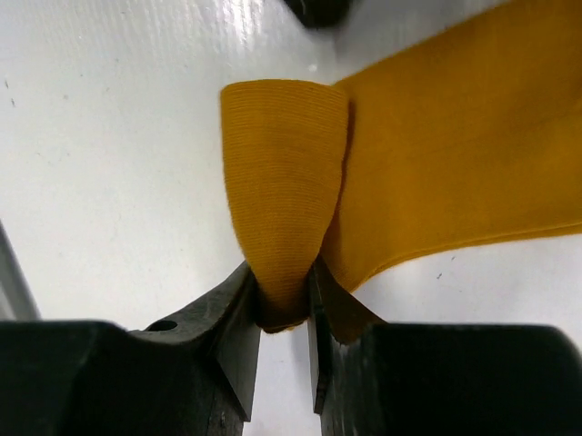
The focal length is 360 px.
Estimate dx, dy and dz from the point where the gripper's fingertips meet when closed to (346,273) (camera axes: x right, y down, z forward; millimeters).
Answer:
(26, 6, 1)

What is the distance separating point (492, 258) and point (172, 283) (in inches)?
5.92

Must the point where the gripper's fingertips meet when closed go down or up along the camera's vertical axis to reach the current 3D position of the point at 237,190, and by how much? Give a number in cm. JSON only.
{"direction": "up", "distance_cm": 2.7}

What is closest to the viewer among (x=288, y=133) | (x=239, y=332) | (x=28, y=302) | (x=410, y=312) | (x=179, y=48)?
(x=239, y=332)

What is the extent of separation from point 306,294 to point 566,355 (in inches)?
3.83

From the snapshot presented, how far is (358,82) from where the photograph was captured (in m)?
0.13

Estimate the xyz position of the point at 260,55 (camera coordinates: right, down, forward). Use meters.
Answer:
(-0.015, -0.062, 0.139)

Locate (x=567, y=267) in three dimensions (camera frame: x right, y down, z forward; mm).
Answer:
(115, 22, 151)

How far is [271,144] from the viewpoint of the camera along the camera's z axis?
11.8cm

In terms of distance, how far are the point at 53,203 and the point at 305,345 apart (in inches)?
5.63

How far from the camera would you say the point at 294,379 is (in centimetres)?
19.0

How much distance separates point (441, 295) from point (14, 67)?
0.699 ft

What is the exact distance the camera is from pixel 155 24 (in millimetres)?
140

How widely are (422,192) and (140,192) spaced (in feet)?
0.41

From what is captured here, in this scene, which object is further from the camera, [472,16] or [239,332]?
[472,16]

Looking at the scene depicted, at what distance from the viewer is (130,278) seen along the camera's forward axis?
7.17 inches

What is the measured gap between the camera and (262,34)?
136mm

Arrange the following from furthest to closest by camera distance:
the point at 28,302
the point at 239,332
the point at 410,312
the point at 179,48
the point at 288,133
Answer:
the point at 28,302
the point at 410,312
the point at 179,48
the point at 288,133
the point at 239,332

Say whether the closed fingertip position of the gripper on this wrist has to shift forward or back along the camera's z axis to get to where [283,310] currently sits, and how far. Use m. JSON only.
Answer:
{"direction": "back", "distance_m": 0.025}

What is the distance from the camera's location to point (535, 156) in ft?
0.42

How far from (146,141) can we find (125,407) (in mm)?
137

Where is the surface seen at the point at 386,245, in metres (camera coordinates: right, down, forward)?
(0.036, 0.012, 0.147)

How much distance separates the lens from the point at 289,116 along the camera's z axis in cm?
11.8

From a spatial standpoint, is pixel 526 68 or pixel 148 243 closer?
pixel 526 68

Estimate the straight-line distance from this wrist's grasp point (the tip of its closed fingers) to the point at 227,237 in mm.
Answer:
34

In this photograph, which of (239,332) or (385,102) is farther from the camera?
(385,102)

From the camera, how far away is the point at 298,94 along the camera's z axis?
0.388 ft
